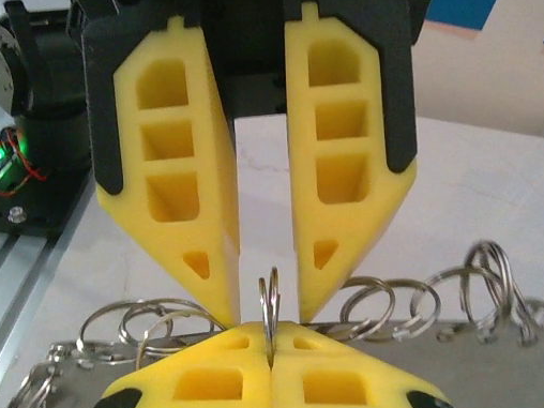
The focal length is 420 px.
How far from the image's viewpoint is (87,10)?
10.2 centimetres

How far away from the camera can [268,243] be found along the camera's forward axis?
38.6 centimetres

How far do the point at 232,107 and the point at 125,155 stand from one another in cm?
6.3

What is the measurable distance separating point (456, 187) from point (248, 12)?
18.69 inches

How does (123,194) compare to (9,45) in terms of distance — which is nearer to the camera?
(123,194)

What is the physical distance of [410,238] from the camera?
16.96 inches

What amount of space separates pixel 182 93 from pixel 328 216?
0.044 m

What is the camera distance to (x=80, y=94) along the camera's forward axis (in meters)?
0.342

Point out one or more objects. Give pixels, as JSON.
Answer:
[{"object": "thin metal keyring", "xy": [269, 298]}]

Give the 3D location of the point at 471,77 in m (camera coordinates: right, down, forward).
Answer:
(0.334, -0.212, 0.699)

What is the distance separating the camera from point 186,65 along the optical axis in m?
0.088

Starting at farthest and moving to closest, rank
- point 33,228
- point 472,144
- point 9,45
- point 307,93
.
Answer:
point 472,144 → point 33,228 → point 9,45 → point 307,93

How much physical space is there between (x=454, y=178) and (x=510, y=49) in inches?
11.59

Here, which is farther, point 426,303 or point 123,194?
point 426,303

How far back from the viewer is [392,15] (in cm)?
8.7

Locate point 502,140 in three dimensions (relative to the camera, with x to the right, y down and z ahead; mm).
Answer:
(363, -99, 659)

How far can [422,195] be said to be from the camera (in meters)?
0.494

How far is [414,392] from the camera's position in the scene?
0.063 m
